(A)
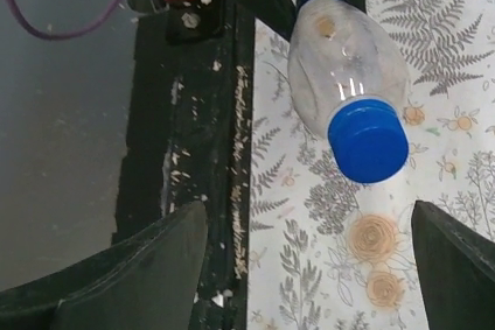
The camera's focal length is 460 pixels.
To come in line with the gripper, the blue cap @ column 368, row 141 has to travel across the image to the left.
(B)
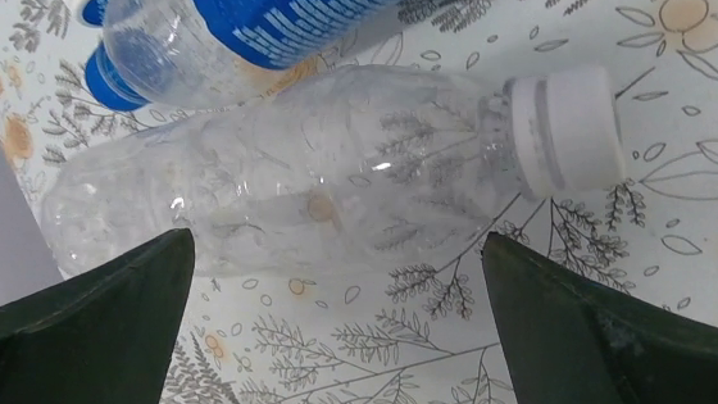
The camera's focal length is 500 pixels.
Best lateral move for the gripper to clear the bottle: left.
